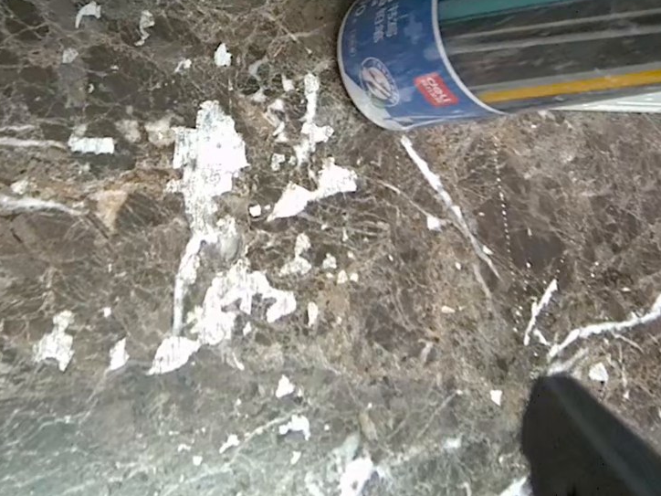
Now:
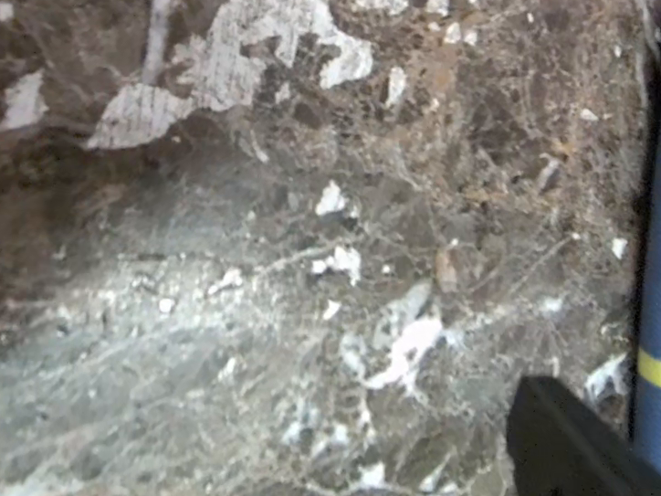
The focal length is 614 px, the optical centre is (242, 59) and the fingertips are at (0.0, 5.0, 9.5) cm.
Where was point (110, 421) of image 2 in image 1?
out of view
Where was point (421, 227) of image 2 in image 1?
[344, 397]
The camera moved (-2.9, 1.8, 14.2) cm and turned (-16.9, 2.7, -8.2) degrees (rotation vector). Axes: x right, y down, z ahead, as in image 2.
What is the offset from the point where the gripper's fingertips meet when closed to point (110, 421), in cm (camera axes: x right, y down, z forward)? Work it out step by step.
Same point in image 1: out of view, so can't triangulate
Depth ~ 12.7 cm
Right of the camera ~ -2.7 cm
Down from the camera ~ 7.0 cm
Offset = (right, down, depth) - fingertips = (-2.7, 7.0, 12.7) - (0.0, 5.0, 9.5) = (-2.7, 2.0, 3.2) cm
Between the fingers? no
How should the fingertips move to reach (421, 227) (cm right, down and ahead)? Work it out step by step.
Same point in image 1: (344, 397)
Lens distortion: small
Corrected for the turn = (344, 397) rotated by (16.9, -2.7, 8.2) degrees = (274, 196)
Parallax in x = 274 - 421 = -147 px
Pixels from centre = 274 - 242 = 32 px
Depth = (focal length * move right - pixels from centre * move ahead) / parallax = (614 * (-2.9) - 32 * 14.2) / (-147) = (-1780.6 - 454.4) / (-147) = -2235 / (-147) = 15.2 cm
Right of the camera ~ 4.4 cm
Down from the camera ~ 3.9 cm
Offset = (right, down, depth) - fingertips = (4.4, 3.9, 15.2) - (0.0, 5.0, 9.5) = (4.4, -1.1, 5.7) cm
Between the fingers? no
